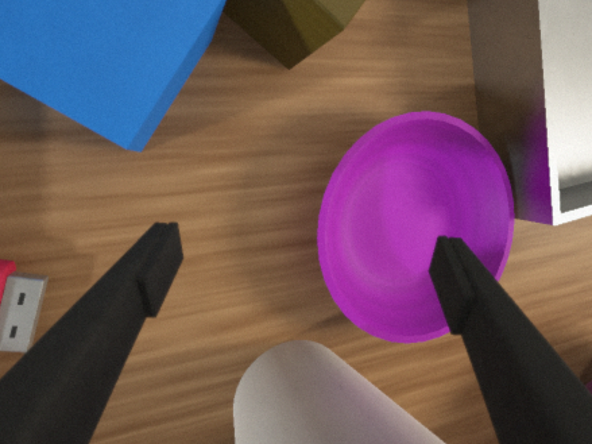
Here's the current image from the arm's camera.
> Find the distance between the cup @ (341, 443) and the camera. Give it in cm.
9.9 centimetres.
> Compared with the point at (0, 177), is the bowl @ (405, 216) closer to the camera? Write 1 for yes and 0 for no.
0
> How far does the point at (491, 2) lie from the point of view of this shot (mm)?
154 millimetres.
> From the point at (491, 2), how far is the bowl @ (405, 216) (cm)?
10.0 centimetres.
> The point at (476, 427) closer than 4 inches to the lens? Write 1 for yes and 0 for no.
0
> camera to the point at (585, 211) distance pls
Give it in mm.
160 millimetres.
